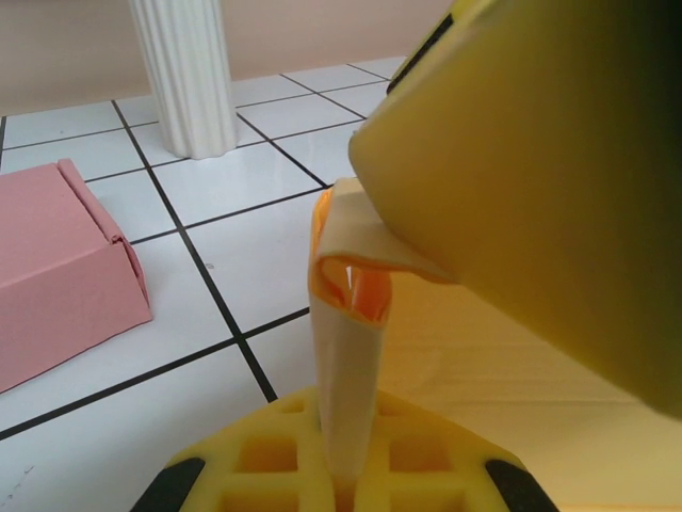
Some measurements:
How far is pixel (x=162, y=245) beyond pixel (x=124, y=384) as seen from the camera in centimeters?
~7.4 centimetres
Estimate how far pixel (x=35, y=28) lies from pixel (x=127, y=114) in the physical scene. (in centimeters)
~13.1 centimetres
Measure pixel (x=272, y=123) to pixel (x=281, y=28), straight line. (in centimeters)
~22.9 centimetres
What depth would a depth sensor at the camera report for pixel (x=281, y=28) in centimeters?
~54.2 centimetres
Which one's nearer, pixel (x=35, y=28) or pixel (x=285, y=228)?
Pixel (x=285, y=228)
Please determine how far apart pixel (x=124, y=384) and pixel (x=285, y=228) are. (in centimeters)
~12.1 centimetres
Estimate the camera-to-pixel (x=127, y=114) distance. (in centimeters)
~41.7 centimetres
